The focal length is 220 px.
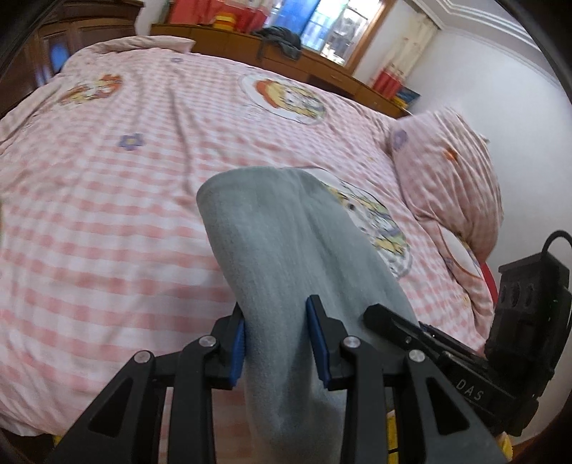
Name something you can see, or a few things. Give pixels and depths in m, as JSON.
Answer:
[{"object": "pants", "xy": [286, 250], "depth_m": 0.127}, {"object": "pink checked bedspread", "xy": [107, 213], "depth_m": 0.210}, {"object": "matching pillow", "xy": [450, 178], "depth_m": 0.478}]

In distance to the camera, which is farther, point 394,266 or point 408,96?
point 408,96

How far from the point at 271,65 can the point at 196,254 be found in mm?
2289

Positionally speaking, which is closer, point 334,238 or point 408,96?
point 334,238

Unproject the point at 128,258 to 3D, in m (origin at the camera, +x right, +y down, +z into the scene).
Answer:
(-0.157, 0.017, 0.191)

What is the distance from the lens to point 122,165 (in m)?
0.266

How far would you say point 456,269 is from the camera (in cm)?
45.7

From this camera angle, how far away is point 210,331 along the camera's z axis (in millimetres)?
185

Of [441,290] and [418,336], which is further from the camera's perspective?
[441,290]

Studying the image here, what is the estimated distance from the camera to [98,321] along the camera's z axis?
14.1cm

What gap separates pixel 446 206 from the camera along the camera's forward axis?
1.606 feet

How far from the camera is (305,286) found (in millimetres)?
123

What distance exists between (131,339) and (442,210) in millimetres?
726

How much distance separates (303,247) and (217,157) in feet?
1.022

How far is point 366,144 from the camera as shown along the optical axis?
78.4cm

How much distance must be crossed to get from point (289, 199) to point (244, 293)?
0.264 ft

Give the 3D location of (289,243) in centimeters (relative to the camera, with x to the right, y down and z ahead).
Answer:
(0.8, 0.0, 13.1)

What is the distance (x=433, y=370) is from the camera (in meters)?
0.054
